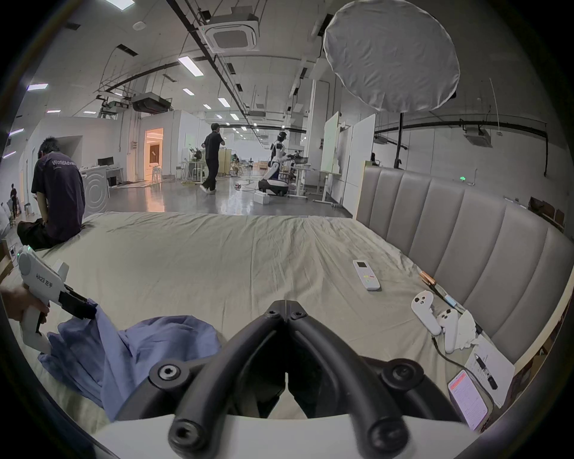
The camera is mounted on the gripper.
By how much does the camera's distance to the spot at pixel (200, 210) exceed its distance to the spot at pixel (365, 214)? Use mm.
1719 mm

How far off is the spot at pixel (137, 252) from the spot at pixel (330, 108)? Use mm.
6567 mm

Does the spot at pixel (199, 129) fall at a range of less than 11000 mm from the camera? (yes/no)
yes

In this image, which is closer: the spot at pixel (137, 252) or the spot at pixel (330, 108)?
the spot at pixel (137, 252)

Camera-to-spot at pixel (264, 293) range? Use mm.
385 mm

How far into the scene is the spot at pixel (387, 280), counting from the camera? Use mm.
453 mm

